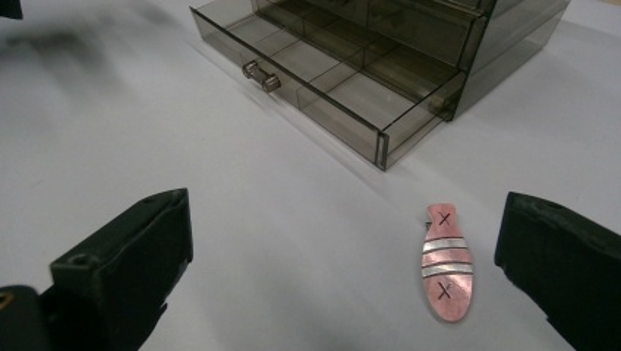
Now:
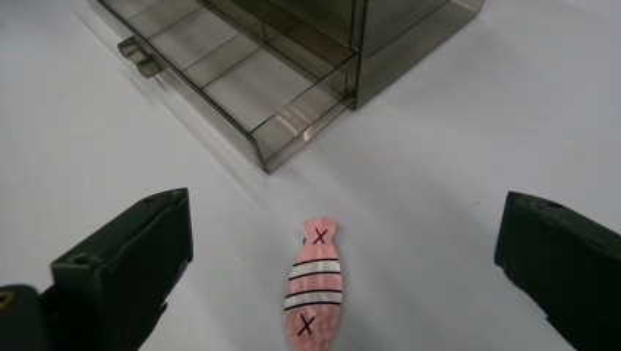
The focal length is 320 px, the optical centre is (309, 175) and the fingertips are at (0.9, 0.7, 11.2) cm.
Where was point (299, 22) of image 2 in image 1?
[396, 48]
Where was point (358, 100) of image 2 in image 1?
[455, 112]
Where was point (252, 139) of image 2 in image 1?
[385, 136]
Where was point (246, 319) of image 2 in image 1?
[387, 286]
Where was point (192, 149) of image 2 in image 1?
[312, 151]
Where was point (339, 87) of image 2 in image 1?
[435, 102]
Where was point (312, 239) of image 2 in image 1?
[438, 220]
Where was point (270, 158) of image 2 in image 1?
[387, 157]
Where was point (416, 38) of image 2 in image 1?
[501, 64]
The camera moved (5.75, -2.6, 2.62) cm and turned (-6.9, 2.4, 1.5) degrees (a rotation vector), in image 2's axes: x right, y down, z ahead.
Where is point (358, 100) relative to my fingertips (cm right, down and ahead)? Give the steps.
Same point in image 1: (455, 112)
Lens distortion: small
With the camera's turn undone = (455, 112) rotated by (6.9, -2.4, -1.5) degrees = (441, 69)
Shift in x = 441 - 358 = 83 px
Pixels from centre = 441 - 309 = 132 px
Depth = (focal length * move right - pixels from centre * move ahead) / shift = (320 * 5.75 - 132 * 2.62) / 83 = (1840 - 345.84) / 83 = 1494.16 / 83 = 18.0 cm
Right of the camera = (x - centre x) * depth / focal length = (358 - 309) * 18.0 / 320 = 2.8 cm
Down from the camera = (y - centre y) * depth / focal length = (100 - 175) * 18.0 / 320 = -4.2 cm
Offset = (right, down, depth) - fingertips = (2.8, -4.2, 18.0) - (0.9, 0.7, 11.2) = (1.9, -4.9, 6.8) cm
Would closing now pinch that exact spot? no
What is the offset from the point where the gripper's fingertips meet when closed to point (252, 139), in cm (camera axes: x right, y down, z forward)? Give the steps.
Same point in image 1: (385, 136)
Lens distortion: small
With the camera's turn undone = (385, 136) rotated by (6.9, -2.4, -1.5) degrees = (371, 95)
Shift in x = 371 - 252 = 119 px
Pixels from centre = 371 - 309 = 62 px
Depth = (focal length * move right - pixels from centre * move ahead) / shift = (320 * 5.75 - 62 * 2.62) / 119 = (1840 - 162.44) / 119 = 1677.56 / 119 = 14.1 cm
Right of the camera = (x - centre x) * depth / focal length = (252 - 309) * 14.1 / 320 = -2.5 cm
Down from the camera = (y - centre y) * depth / focal length = (139 - 175) * 14.1 / 320 = -1.6 cm
Offset = (right, down, depth) - fingertips = (-2.5, -1.6, 14.1) - (0.9, 0.7, 11.2) = (-3.4, -2.3, 2.9) cm
Would closing now pinch that exact spot? no
